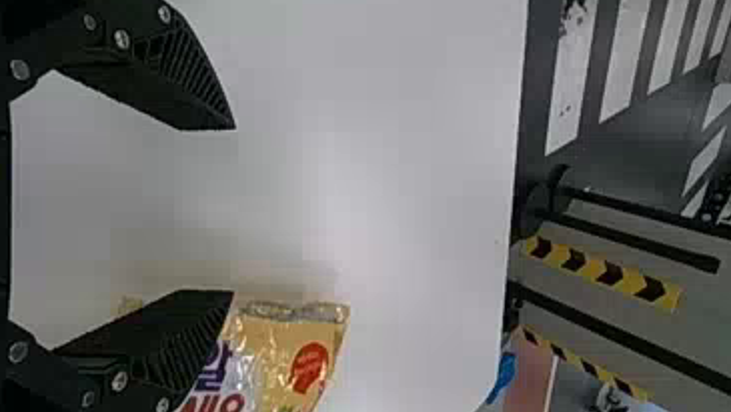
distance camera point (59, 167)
22.3 cm or so.
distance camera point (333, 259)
38.1 cm or so.
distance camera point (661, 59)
334.5 cm or so.
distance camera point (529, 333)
269.9 cm or so.
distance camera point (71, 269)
23.9 cm or so.
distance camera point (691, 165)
560.3 cm or so.
